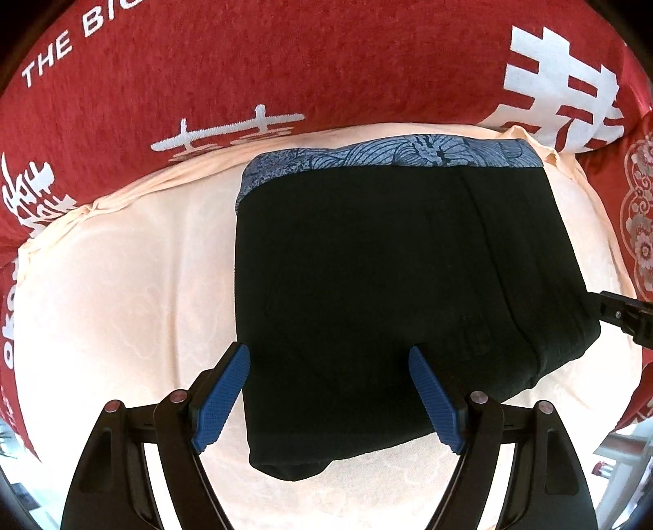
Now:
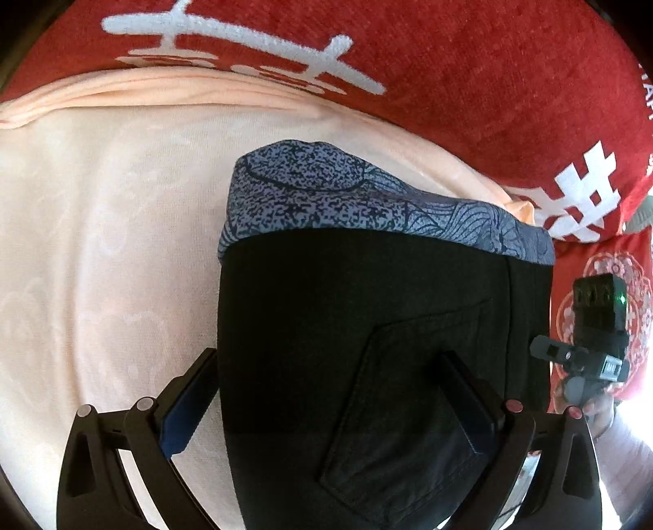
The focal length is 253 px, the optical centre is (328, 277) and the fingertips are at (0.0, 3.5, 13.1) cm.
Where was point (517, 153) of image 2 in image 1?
[445, 90]
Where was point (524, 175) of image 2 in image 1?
[471, 102]
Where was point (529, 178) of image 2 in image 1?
[481, 102]
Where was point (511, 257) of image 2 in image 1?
[462, 167]
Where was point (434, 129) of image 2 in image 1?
[363, 115]
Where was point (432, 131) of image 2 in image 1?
[364, 117]
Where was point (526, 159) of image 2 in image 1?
[458, 89]
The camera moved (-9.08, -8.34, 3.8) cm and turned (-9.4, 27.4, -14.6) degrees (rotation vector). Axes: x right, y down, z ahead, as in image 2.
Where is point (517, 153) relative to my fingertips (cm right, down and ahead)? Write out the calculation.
Match in image 1: (445, 90)
Lens distortion: too large to triangulate
Estimated depth ≈ 15.0 cm
Right of the camera ≈ 16.0 cm
Down from the camera ≈ -10.5 cm
From the fingertips = (right, down, depth) − fingertips = (16.0, -10.5, 15.0) − (0.0, 3.5, 13.1) = (16.0, -14.0, 1.9) cm
Would the fingertips close on that exact spot? no
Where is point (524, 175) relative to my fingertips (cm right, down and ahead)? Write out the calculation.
Match in image 1: (471, 102)
Lens distortion: significant, but it mostly cancels in the depth
Corrected for the turn = (471, 102) rotated by (9.4, -27.4, 14.6) degrees = (386, 98)
Disparity in x = 386 − 524 = -138 px
Pixels from centre = 386 − 328 = 58 px
Depth = (focal length × move right − pixels from centre × move ahead) ÷ disparity = (253 × (-9.08) − 58 × 3.8) ÷ (-138) = (-2297.24 − 220.4) ÷ (-138) = -2517.64 ÷ (-138) = 18.2 cm
Right of the camera ≈ 19.7 cm
Down from the camera ≈ -10.2 cm
From the fingertips = (right, down, depth) − fingertips = (19.7, -10.2, 18.2) − (0.0, 3.5, 13.1) = (19.7, -13.7, 5.1) cm
Would the fingertips close on that exact spot? no
